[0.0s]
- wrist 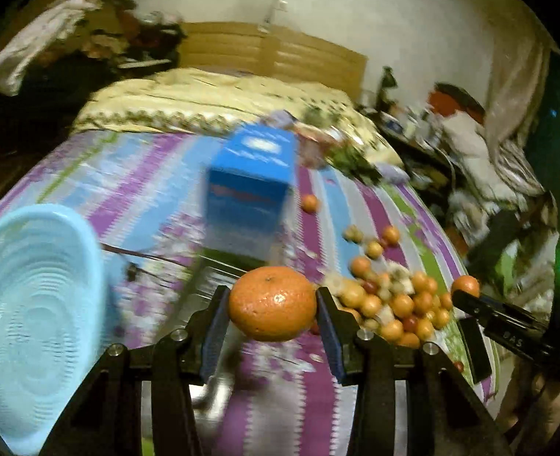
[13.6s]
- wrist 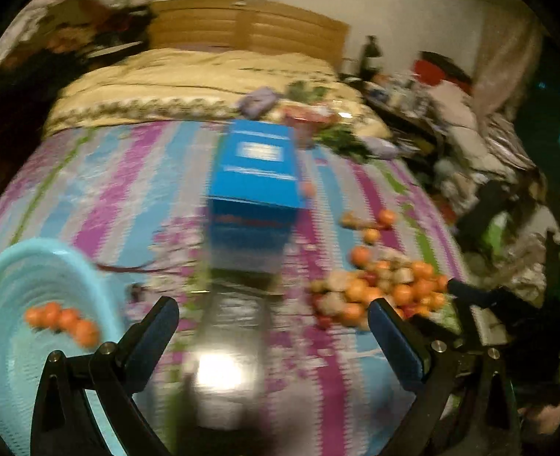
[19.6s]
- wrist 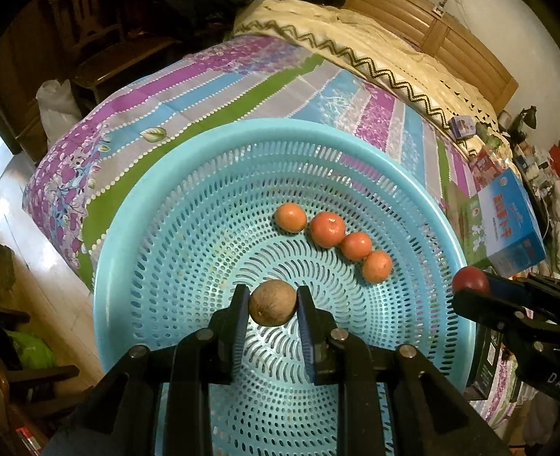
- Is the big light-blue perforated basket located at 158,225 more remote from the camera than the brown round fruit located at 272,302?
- yes
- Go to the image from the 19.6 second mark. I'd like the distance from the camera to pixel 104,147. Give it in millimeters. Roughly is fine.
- ~243 millimeters
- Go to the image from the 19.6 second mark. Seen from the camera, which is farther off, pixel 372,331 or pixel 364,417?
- pixel 372,331
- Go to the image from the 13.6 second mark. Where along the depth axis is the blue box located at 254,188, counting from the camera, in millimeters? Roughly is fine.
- ~186 millimeters
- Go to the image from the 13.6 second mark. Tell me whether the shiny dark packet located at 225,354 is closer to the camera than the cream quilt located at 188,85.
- yes
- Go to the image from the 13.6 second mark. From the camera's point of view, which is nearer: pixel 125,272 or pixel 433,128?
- pixel 125,272
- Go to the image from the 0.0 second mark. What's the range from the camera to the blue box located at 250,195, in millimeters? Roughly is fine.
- ~202 millimeters
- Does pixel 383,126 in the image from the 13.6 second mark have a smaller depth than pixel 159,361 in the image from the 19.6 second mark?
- no
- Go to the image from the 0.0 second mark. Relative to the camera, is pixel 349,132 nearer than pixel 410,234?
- no
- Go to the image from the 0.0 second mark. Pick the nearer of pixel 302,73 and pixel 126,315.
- pixel 126,315
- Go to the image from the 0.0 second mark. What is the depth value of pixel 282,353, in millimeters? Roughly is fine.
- ~258 millimeters
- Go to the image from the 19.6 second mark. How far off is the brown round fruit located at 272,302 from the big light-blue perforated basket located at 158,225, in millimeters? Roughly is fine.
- ~108 millimeters
